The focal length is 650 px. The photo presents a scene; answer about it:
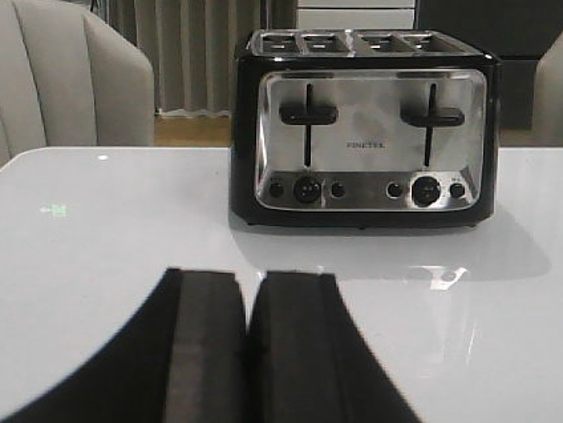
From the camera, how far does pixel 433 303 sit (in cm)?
53.1

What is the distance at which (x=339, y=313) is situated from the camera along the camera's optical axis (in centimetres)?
10.4

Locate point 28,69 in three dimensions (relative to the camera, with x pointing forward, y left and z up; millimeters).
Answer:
(1443, 574, 321)

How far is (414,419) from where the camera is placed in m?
0.08

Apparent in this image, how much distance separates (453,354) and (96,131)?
4.244ft

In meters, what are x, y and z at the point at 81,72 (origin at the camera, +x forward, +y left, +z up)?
(1.533, 0.481, 0.334)

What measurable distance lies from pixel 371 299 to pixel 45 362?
9.85 inches

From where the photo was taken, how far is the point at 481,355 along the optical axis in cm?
46.7

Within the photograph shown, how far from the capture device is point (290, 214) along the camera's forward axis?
64.0 centimetres

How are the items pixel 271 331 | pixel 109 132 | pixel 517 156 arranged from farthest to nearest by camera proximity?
1. pixel 109 132
2. pixel 517 156
3. pixel 271 331

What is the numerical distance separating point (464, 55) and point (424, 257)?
0.622 feet

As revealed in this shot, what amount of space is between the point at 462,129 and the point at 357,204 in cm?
12.0

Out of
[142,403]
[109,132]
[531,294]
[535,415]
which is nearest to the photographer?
[142,403]

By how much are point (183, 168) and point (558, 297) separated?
1.558 feet

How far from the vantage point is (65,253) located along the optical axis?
1.982ft

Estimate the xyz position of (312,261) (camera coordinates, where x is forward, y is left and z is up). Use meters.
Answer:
(0.598, -0.028, -0.045)

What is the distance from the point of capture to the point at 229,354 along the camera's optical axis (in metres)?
0.09

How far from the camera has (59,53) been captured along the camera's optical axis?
1.49 meters

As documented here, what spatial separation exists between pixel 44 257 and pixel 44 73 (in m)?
1.00

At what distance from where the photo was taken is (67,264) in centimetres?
58.4

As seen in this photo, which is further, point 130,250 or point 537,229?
point 537,229

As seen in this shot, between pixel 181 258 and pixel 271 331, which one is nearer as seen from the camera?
pixel 271 331

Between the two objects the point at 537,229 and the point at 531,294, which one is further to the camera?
the point at 537,229
